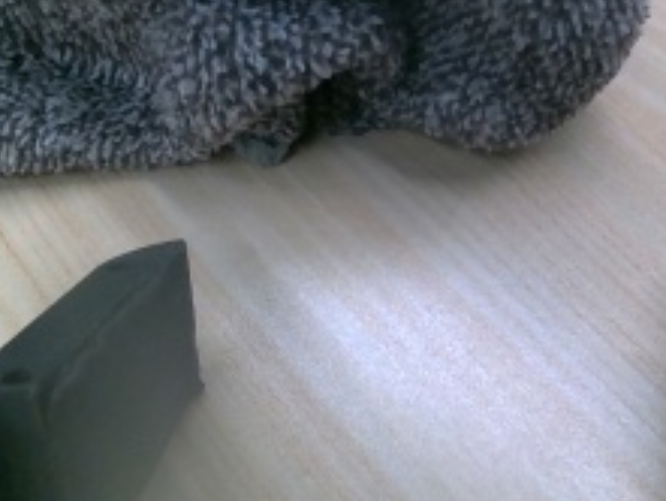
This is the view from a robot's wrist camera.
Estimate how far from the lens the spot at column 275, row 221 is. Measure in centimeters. 13.3 cm
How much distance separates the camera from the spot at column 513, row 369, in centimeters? 11.4 cm
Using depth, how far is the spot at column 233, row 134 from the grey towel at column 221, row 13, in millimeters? 26 mm
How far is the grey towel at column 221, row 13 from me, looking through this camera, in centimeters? 10.7 cm
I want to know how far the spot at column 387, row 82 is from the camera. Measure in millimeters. 124 mm
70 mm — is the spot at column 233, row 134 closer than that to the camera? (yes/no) no
